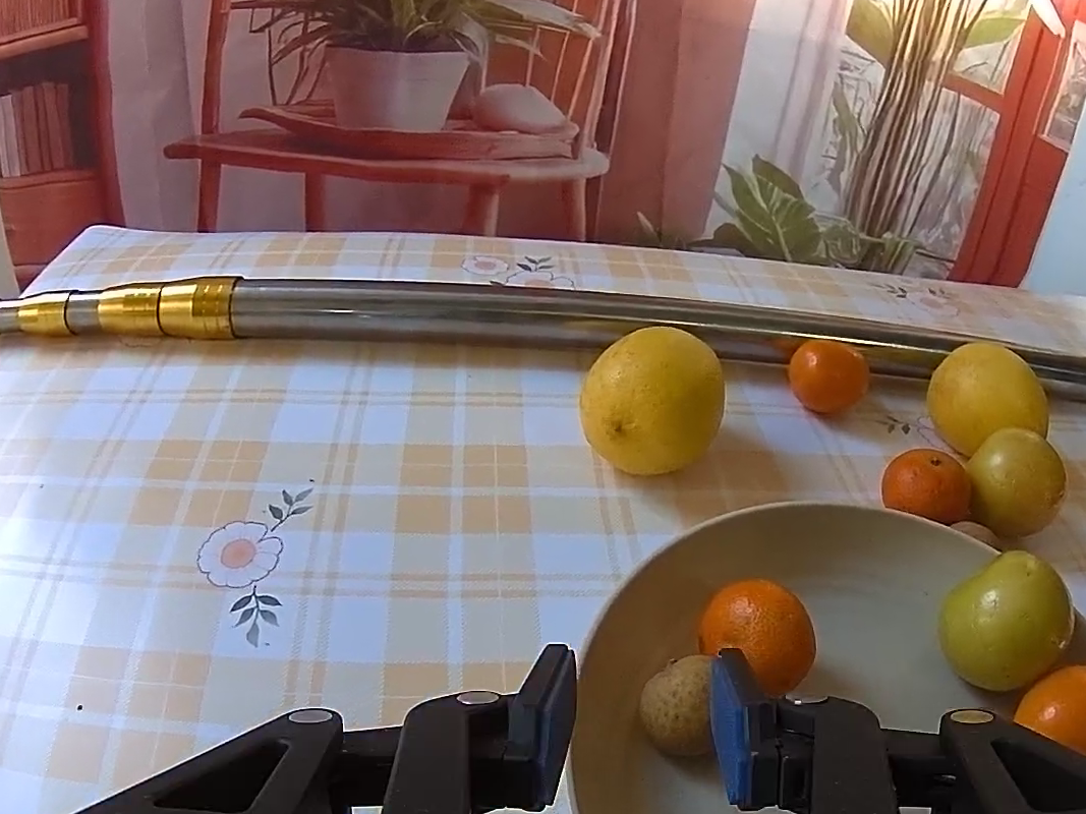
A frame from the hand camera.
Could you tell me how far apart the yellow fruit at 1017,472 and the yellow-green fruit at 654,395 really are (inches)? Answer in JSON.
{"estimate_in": 6.1}
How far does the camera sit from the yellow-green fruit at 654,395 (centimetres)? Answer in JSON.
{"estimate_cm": 27.1}
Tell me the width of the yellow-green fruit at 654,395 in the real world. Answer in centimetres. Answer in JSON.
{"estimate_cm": 5.4}
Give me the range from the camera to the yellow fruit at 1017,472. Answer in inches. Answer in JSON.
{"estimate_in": 11.3}
